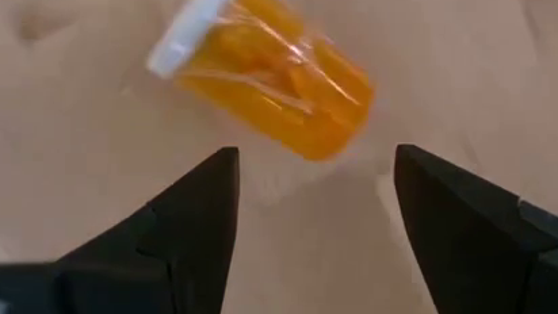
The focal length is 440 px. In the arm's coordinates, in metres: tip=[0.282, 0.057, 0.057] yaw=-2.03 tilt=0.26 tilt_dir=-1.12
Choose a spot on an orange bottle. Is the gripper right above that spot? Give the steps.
Orange bottle: at (237, 50)
Going straight down, the gripper lands at: (292, 128)
Error right in the picture ≈ -0.019 m
Error up in the picture ≈ 0.027 m
Picture right, in the arm's axes = (cos(yaw), sin(yaw)) = (cos(-2.03), sin(-2.03)) = (-0.443, -0.896)
Picture up, in the arm's axes = (-sin(yaw), cos(yaw)) = (0.896, -0.443)
Move = error right · picture right + error up · picture up = -0.019 · (-0.443, -0.896) + 0.027 · (0.896, -0.443) = (0.033, 0.005) m
Goal = tip + move = (0.282, 0.057) + (0.033, 0.005) = (0.315, 0.062) m
Distance to move = √(0.033² + 0.005²) = 0.033 m
Lined up (within 0.02 m)? 0.033 ≥ 0.02, so no
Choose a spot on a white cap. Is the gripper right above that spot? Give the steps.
White cap: at (195, 19)
Going straight down, the gripper lands at: (292, 128)
Error right in the picture ≈ -0.031 m
Error up in the picture ≈ 0.037 m
Picture right, in the arm's axes = (cos(yaw), sin(yaw)) = (cos(-2.03), sin(-2.03)) = (-0.443, -0.896)
Picture up, in the arm's axes = (-sin(yaw), cos(yaw)) = (0.896, -0.443)
Move = error right · picture right + error up · picture up = -0.031 · (-0.443, -0.896) + 0.037 · (0.896, -0.443) = (0.047, 0.011) m
Goal = tip + move = (0.282, 0.057) + (0.047, 0.011) = (0.329, 0.068) m
Distance to move = √(0.047² + 0.011²) = 0.048 m
Lined up (within 0.02 m)? 0.048 ≥ 0.02, so no
